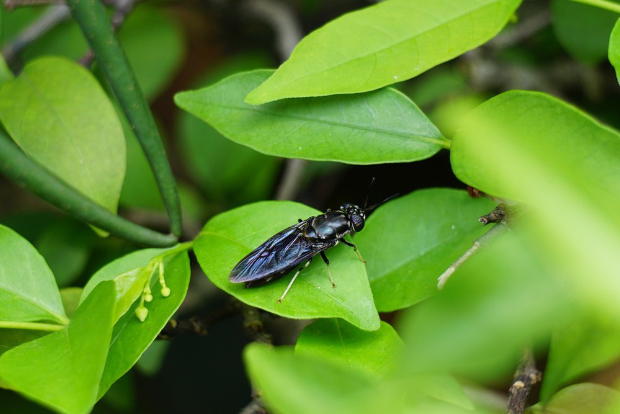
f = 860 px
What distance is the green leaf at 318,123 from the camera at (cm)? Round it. It's roughly 9 cm from the lens.
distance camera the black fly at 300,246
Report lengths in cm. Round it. Estimated at 10 cm.
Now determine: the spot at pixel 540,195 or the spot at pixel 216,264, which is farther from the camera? The farther one is the spot at pixel 216,264.
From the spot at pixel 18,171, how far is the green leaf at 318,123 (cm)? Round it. Best guess: 3 cm.
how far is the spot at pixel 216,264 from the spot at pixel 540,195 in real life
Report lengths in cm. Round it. About 5 cm.
